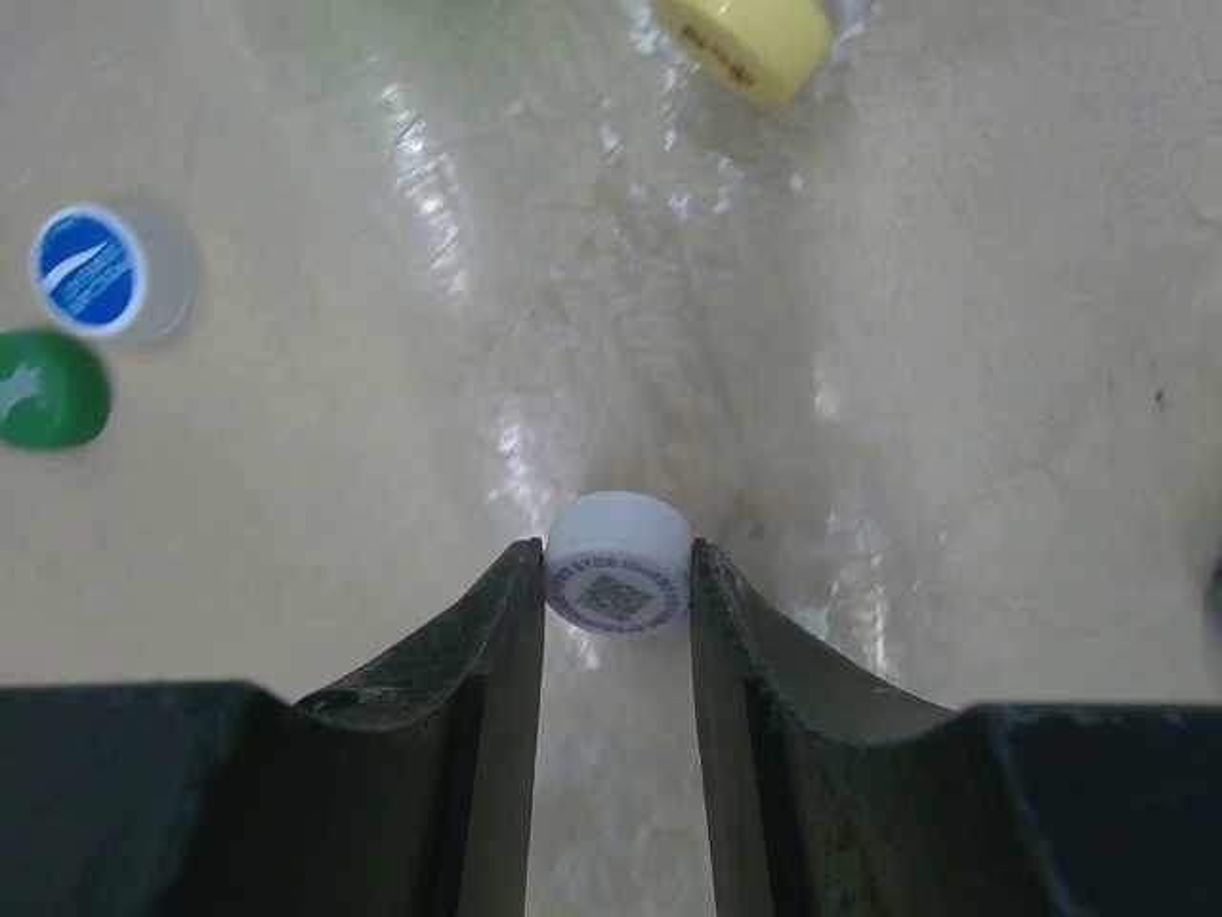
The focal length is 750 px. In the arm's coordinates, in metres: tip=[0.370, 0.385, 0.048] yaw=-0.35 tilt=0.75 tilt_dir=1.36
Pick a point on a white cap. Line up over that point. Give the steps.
White cap: pixel (617, 558)
Going straight down, the gripper lands at: (619, 560)
Gap right in the picture ≈ 0.002 m
Gap up in the picture ≈ 0.004 m
Picture right, in the arm's axes = (cos(yaw), sin(yaw)) = (cos(-0.35), sin(-0.35)) = (0.939, -0.343)
Picture up, in the arm's axes = (-sin(yaw), cos(yaw)) = (0.343, 0.939)
Move = gap right × picture right + gap up × picture up = 0.002 × (0.939, -0.343) + 0.004 × (0.343, 0.939) = (0.003, 0.003) m
Target = tip + move = (0.370, 0.385) + (0.003, 0.003) = (0.373, 0.388) m
Distance to move = √(0.003² + 0.003²) = 0.004 m
Already lined up (within 0.02 m)? 0.004 < 0.02, so yes
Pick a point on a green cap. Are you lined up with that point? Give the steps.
Green cap: pixel (52, 381)
Going straight down, the gripper lands at: (619, 560)
Gap right in the picture ≈ -0.138 m
Gap up in the picture ≈ 0.035 m
Picture right, in the arm's axes = (cos(yaw), sin(yaw)) = (cos(-0.35), sin(-0.35)) = (0.939, -0.343)
Picture up, in the arm's axes = (-sin(yaw), cos(yaw)) = (0.343, 0.939)
Move = gap right × picture right + gap up × picture up = -0.138 × (0.939, -0.343) + 0.035 × (0.343, 0.939) = (-0.118, 0.080) m
Target = tip + move = (0.370, 0.385) + (-0.118, 0.080) = (0.252, 0.465) m
Distance to move = √((-0.118)² + 0.080²) = 0.143 m
Lined up (within 0.02 m)? 0.143 ≥ 0.02, so no
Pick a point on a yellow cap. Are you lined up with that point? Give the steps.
Yellow cap: pixel (760, 46)
Going straight down, the gripper lands at: (619, 560)
Gap right in the picture ≈ 0.024 m
Gap up in the picture ≈ 0.088 m
Picture right, in the arm's axes = (cos(yaw), sin(yaw)) = (cos(-0.35), sin(-0.35)) = (0.939, -0.343)
Picture up, in the arm's axes = (-sin(yaw), cos(yaw)) = (0.343, 0.939)
Move = gap right × picture right + gap up × picture up = 0.024 × (0.939, -0.343) + 0.088 × (0.343, 0.939) = (0.053, 0.074) m
Target = tip + move = (0.370, 0.385) + (0.053, 0.074) = (0.423, 0.459) m
Distance to move = √(0.053² + 0.074²) = 0.091 m
Lined up (within 0.02 m)? 0.091 ≥ 0.02, so no
